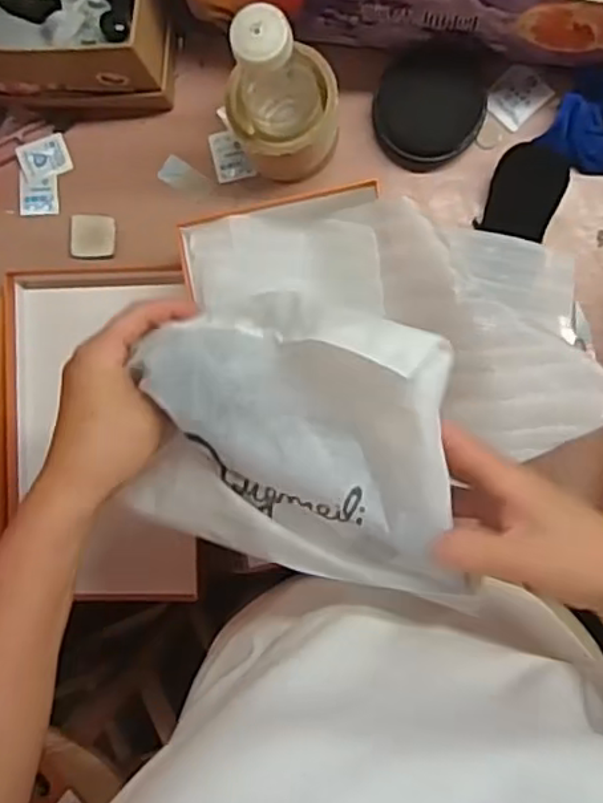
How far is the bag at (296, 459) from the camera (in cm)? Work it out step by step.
Edge pixels: (124, 493), (450, 493)
Real size ≈ 17.9 cm
Size in pixels = 450 - 124 = 326 px
Focal length ≈ 750 px
Distance from the camera = focal length * real size / size in pixels = 750 * 17.9 / 326 = 41.2 cm
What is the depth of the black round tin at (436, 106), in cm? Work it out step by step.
Edge pixels: (430, 42), (430, 171)
Real size ≈ 11.1 cm
Size in pixels = 171 - 42 = 129 px
Distance from the camera = focal length * real size / size in pixels = 750 * 11.1 / 129 = 64.5 cm
